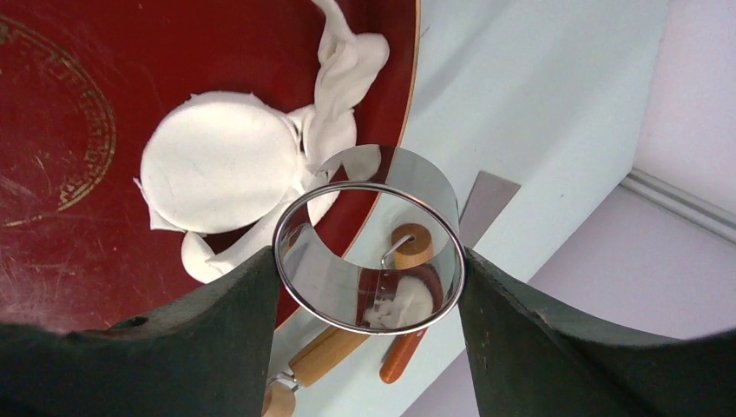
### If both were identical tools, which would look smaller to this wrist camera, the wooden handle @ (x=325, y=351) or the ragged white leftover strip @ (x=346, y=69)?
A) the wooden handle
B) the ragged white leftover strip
A

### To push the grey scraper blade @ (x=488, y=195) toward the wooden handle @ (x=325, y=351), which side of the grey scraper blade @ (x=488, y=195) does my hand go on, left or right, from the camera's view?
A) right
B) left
A

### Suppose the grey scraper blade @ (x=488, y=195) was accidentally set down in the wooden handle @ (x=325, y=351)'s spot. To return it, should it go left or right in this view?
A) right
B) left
A

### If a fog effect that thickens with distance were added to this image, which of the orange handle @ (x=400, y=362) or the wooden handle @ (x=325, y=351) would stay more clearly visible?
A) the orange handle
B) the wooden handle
B

